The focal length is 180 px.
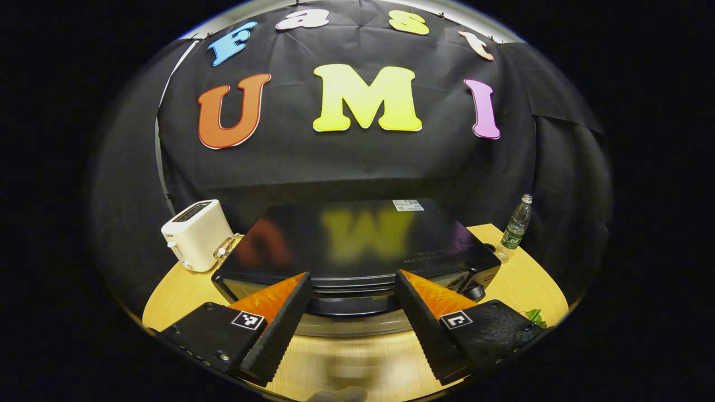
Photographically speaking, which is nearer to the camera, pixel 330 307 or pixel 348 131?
pixel 330 307

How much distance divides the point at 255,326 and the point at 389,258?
0.136m

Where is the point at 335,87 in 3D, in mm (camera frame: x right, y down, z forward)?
(-53, -372, 390)

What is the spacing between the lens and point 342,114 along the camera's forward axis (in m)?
0.422

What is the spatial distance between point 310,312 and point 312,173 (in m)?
0.415

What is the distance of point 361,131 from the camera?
443mm

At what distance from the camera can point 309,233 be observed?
21.2cm

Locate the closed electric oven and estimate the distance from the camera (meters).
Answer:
(357,251), 0.176 meters

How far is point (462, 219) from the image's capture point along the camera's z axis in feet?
1.948

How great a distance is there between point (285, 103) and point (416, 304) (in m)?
0.549

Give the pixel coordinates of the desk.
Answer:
(179, 290)

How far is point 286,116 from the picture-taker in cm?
40.9

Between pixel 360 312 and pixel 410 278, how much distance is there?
0.182ft

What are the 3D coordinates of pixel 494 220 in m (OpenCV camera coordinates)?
(0.625, 0.072, 0.618)

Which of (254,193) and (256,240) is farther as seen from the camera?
(254,193)

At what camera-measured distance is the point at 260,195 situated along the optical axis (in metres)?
0.485

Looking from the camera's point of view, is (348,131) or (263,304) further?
(348,131)

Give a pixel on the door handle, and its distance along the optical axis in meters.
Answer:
(352,304), 0.133 meters

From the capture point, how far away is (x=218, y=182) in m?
0.453

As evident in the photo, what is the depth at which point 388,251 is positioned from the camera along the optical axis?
174 mm
